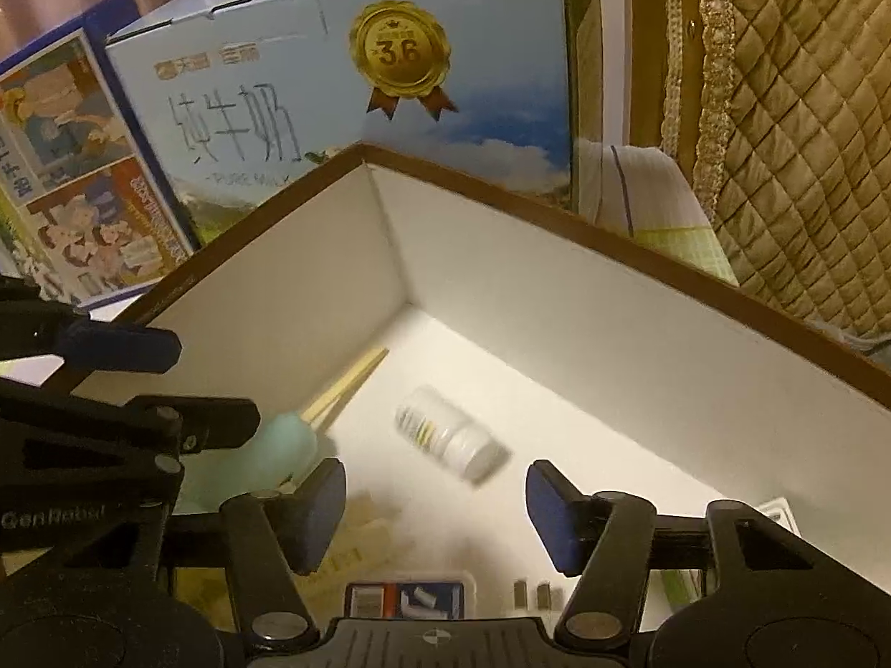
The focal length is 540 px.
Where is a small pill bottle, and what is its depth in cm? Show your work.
Location: (452, 432)
Edges: (402, 401), (498, 472)
Span in the image = √((498 - 402)² + (472 - 401)²) = 119 px
Physical span ≈ 5.9 cm
Distance = focal length · physical span / span in the image = 540 · 5.9 / 119 = 26.8 cm
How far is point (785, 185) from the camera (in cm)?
34.2
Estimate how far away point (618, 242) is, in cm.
17.7
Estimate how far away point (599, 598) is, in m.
0.06
